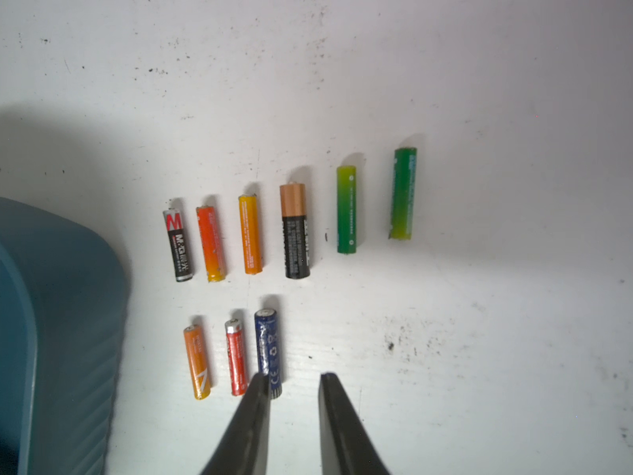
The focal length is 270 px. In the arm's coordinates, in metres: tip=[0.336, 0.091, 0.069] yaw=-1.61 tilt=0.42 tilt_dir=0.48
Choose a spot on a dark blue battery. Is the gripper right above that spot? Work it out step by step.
Dark blue battery: at (267, 329)
Going straight down, the gripper lands at: (311, 318)
Error right in the image ≈ -0.025 m
Error up in the image ≈ -0.005 m
Image right, in the arm's axes = (cos(yaw), sin(yaw)) = (cos(-1.61), sin(-1.61)) = (-0.039, -0.999)
Image up, in the arm's axes = (-sin(yaw), cos(yaw)) = (0.999, -0.039)
Move = error right × image right + error up × image up = -0.025 × (-0.039, -0.999) + (-0.005) × (0.999, -0.039) = (-0.004, 0.025) m
New position = tip + move = (0.336, 0.091) + (-0.004, 0.025) = (0.332, 0.116) m
Distance to move = √((-0.004)² + 0.025²) = 0.025 m
Lined up (within 0.02 m)? 0.025 ≥ 0.02, so no
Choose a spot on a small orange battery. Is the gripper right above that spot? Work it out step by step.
Small orange battery: at (193, 332)
Going straight down, the gripper lands at: (311, 318)
Error right in the image ≈ -0.075 m
Error up in the image ≈ -0.013 m
Image right, in the arm's axes = (cos(yaw), sin(yaw)) = (cos(-1.61), sin(-1.61)) = (-0.039, -0.999)
Image up, in the arm's axes = (-sin(yaw), cos(yaw)) = (0.999, -0.039)
Move = error right × image right + error up × image up = -0.075 × (-0.039, -0.999) + (-0.013) × (0.999, -0.039) = (-0.010, 0.075) m
New position = tip + move = (0.336, 0.091) + (-0.010, 0.075) = (0.326, 0.166) m
Distance to move = √((-0.010)² + 0.075²) = 0.076 m
Lined up (within 0.02 m)? 0.076 ≥ 0.02, so no
